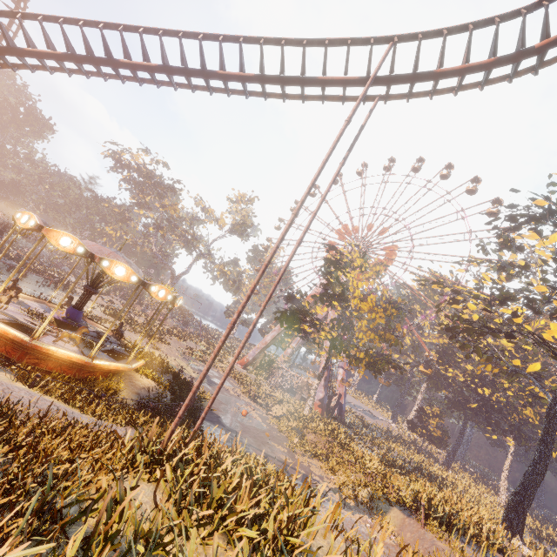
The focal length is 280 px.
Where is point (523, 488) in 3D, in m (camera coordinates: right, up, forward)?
(17.88, -15.34, 20.33)

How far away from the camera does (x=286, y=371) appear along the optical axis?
44.4 meters

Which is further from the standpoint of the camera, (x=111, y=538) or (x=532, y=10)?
(x=532, y=10)

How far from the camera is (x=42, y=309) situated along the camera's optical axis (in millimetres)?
14219

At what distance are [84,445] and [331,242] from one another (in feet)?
164

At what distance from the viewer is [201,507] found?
605cm

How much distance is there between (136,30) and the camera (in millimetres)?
12195

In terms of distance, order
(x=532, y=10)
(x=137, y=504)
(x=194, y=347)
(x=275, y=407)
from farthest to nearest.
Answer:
(x=194, y=347), (x=275, y=407), (x=532, y=10), (x=137, y=504)

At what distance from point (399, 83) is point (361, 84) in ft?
4.73

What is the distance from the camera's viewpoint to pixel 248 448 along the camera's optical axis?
52.0 feet

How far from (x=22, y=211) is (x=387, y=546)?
2156 centimetres

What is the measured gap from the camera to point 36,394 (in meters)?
8.02

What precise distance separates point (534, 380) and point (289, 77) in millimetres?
29737

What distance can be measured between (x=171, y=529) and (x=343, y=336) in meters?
20.0

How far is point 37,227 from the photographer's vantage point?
10211 mm

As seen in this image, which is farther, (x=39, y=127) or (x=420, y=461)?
(x=39, y=127)

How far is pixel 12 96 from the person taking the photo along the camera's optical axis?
7500 centimetres

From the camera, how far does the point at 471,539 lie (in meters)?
15.6

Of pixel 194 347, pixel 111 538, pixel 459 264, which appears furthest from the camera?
pixel 194 347

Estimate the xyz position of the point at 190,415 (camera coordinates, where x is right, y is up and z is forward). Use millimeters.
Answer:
(-4438, -6887, 13992)

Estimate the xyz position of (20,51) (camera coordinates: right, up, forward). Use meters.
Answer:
(-11.74, 10.32, 12.67)

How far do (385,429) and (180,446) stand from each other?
58.4 metres

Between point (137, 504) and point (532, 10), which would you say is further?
point (532, 10)
